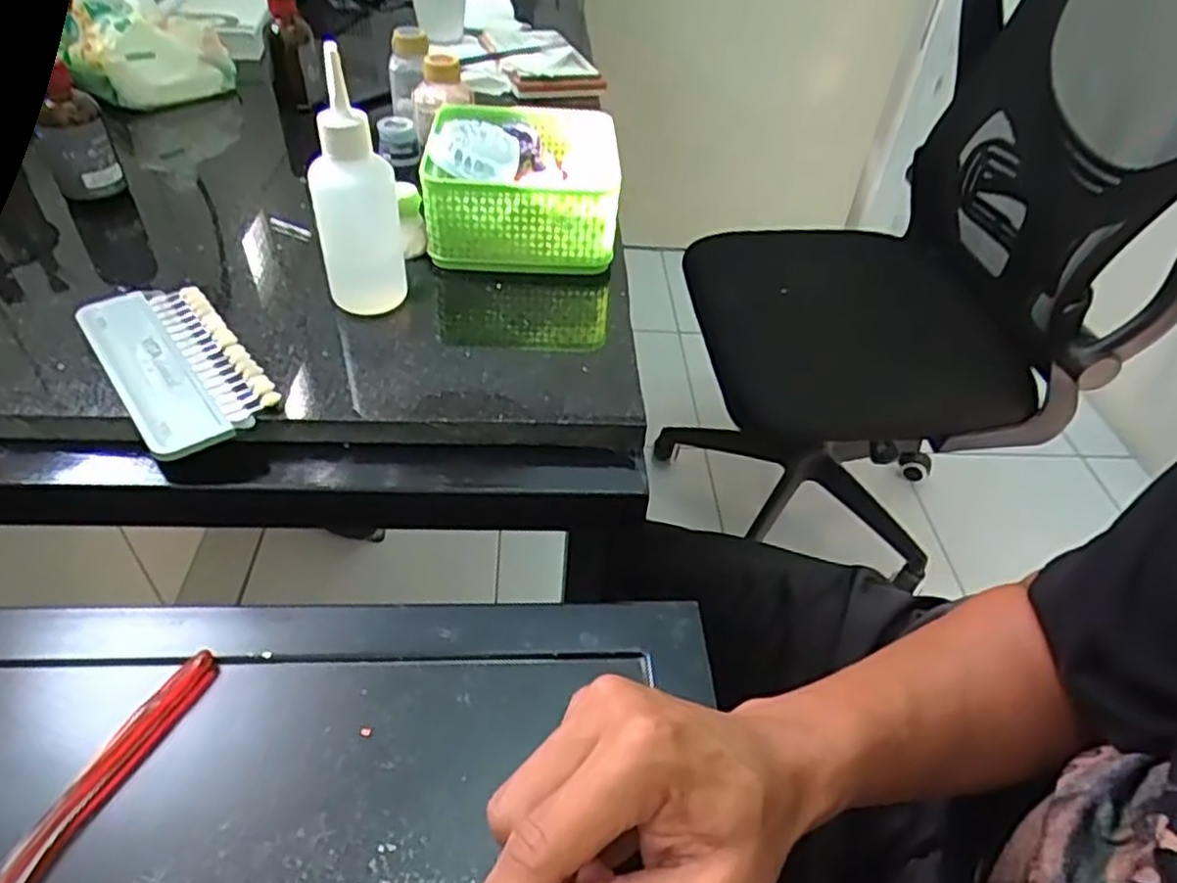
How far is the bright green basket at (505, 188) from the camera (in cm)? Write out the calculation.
Endpoints: (421, 189), (621, 189)
Actual span: about 14.4 cm
Span in the image = 621 - 421 = 200 px
Focal length: about 750 px
Depth = focal length * actual span / span in the image = 750 * 14.4 / 200 = 54.0 cm
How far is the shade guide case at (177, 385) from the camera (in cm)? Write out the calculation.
Endpoints: (135, 291), (220, 443)
Actual span: about 9.8 cm
Span in the image = sqrt((220 - 135)^2 + (443 - 291)^2) = 174 px
Depth = focal length * actual span / span in the image = 750 * 9.8 / 174 = 42.2 cm
